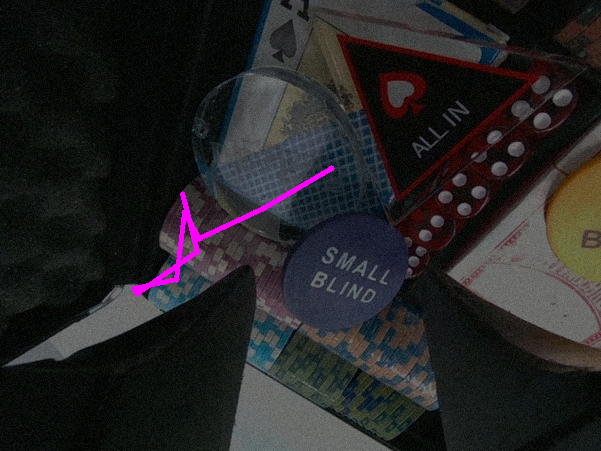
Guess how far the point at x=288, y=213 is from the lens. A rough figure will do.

154 mm

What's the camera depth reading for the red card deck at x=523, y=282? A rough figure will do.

138 mm

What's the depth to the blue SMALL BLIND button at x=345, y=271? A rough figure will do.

139 mm

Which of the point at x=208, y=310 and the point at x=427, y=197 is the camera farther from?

the point at x=427, y=197

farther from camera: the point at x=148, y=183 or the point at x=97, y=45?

the point at x=148, y=183

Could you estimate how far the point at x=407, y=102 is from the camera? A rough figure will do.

114 mm

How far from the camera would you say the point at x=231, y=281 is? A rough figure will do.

127 mm

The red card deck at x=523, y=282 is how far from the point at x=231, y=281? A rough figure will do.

102 mm

